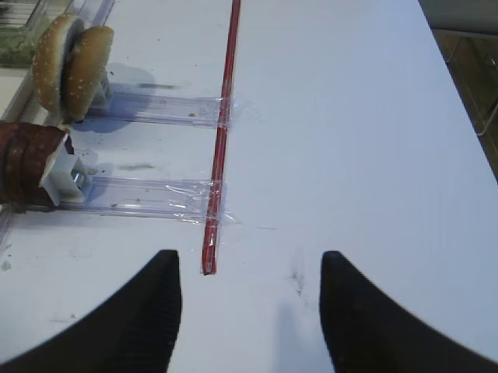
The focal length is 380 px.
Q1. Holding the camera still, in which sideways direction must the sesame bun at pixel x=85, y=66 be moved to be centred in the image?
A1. right

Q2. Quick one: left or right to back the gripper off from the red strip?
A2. right

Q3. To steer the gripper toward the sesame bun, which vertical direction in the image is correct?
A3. up

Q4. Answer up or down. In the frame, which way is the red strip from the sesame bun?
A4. down

